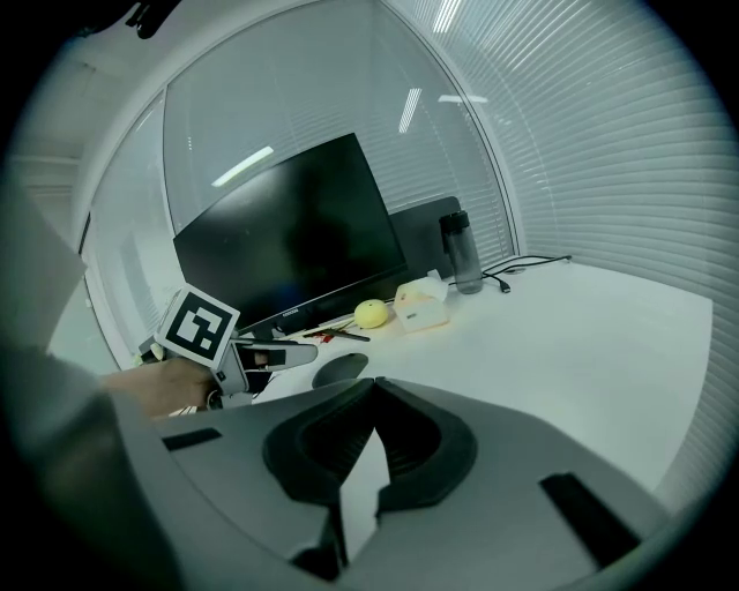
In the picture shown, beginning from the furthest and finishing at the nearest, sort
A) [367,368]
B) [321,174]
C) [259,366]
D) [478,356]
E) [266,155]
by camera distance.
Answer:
[266,155] → [321,174] → [367,368] → [478,356] → [259,366]

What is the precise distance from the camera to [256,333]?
54.2 centimetres

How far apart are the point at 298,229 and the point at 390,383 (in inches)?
15.17

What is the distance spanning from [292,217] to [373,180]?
20.4 centimetres

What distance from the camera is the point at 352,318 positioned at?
453 mm

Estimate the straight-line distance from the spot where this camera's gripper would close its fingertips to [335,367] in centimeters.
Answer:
22.3

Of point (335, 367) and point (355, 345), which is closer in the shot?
point (335, 367)

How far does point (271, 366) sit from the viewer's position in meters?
0.184

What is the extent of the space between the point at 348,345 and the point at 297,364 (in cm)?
19.0

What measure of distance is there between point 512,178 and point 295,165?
67.7 cm

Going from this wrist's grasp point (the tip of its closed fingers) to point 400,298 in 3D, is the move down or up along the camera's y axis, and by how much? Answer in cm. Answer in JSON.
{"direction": "up", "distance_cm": 4.2}

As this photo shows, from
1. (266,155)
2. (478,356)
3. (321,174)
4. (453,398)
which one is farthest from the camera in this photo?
(266,155)

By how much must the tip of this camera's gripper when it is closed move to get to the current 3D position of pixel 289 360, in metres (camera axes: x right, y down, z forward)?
(-0.097, 0.032, 0.093)

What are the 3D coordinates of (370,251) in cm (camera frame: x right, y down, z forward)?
(-0.5, -9.6, 39.1)

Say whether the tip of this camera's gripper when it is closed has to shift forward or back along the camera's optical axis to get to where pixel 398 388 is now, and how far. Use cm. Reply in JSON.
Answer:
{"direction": "back", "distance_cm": 1.8}

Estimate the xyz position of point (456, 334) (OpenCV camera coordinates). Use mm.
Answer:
(149, 73, 287)

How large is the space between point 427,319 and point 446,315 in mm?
36

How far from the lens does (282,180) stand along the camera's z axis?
0.344 meters

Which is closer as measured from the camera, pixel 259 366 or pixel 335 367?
pixel 259 366

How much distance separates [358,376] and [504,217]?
0.695m

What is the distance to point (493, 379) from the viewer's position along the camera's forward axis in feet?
0.575

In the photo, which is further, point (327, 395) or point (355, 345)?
point (355, 345)

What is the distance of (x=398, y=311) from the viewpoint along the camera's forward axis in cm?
33.7

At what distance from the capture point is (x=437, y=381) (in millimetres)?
212

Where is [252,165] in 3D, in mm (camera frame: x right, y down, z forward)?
(-415, -441, 454)

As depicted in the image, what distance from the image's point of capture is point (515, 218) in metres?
0.490

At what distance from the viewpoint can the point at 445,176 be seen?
0.491 meters
